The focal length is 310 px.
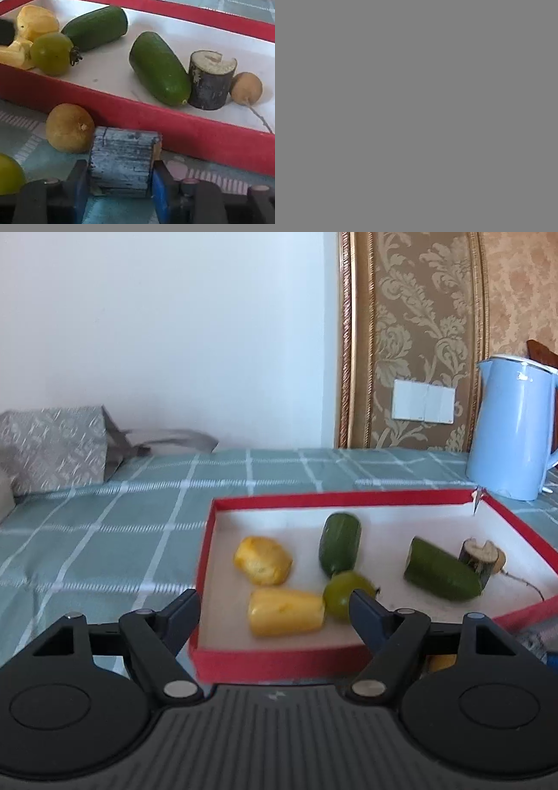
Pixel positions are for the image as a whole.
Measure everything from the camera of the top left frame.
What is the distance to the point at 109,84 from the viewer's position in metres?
0.25

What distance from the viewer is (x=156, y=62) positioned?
0.24 meters

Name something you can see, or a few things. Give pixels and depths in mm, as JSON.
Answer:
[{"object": "green round fruit", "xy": [52, 53], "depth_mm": 237}, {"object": "red tray", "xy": [214, 140], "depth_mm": 180}, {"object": "brown round fruit", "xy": [69, 133], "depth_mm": 180}, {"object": "small brown fruit", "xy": [247, 87], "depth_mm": 235}]

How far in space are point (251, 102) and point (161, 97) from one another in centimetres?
7.3

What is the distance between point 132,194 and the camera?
0.470ft

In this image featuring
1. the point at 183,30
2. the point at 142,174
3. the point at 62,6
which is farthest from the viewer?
the point at 62,6

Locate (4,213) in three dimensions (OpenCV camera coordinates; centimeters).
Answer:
(-3.8, 3.0, 8.4)

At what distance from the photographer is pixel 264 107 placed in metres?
0.25

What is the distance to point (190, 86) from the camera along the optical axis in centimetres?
22.7

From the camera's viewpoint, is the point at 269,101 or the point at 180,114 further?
the point at 269,101

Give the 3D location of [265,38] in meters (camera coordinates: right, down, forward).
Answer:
(0.139, -0.078, 0.321)

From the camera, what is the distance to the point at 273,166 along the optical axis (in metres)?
0.18

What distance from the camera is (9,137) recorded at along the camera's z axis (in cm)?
19.6

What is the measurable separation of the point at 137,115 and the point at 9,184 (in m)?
0.08

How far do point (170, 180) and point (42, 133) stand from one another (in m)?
0.12

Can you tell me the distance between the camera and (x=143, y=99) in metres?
0.24

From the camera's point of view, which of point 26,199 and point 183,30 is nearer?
point 26,199

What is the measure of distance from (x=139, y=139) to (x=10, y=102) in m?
0.13
